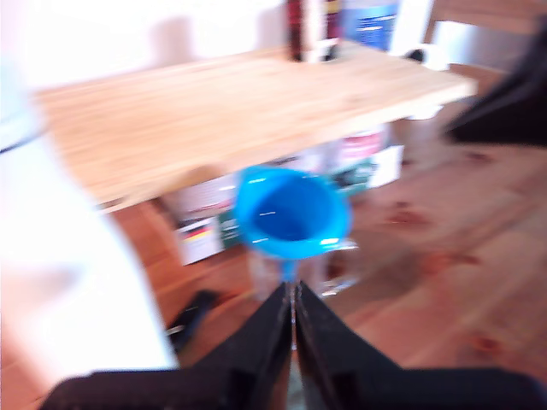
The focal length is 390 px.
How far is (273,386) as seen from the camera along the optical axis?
0.295 feet

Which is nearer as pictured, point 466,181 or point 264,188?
point 264,188

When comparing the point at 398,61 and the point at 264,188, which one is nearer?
the point at 264,188

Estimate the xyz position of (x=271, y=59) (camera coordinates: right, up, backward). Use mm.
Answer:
(-17, 225, -567)

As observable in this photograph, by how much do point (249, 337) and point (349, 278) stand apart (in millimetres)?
325

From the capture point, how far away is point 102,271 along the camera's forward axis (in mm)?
177

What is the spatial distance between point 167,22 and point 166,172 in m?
0.412

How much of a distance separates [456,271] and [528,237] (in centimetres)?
11.3

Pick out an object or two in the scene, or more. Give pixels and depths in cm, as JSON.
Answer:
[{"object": "funnel", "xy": [292, 213], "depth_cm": 30.1}]

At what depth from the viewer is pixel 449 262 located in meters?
0.419

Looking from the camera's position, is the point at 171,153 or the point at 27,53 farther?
the point at 27,53

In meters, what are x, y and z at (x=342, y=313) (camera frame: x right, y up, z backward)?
(0.057, -0.096, -0.370)

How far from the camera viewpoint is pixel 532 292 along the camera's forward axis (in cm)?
38.3

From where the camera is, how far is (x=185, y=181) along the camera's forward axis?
0.323 metres

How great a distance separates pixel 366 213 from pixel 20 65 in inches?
20.74

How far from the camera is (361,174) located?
49.1 centimetres

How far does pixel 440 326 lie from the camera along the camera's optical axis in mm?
355

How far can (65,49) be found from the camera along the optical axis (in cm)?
56.9
